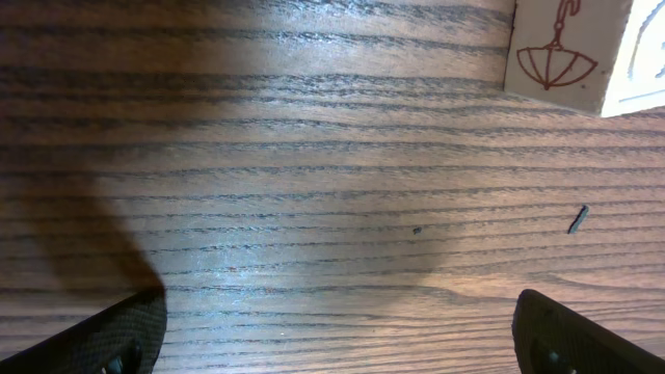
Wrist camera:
From the hand's current position, the red umbrella drawing is to the right.
The gripper, to aim squarely at the red umbrella drawing, must move in the image up.
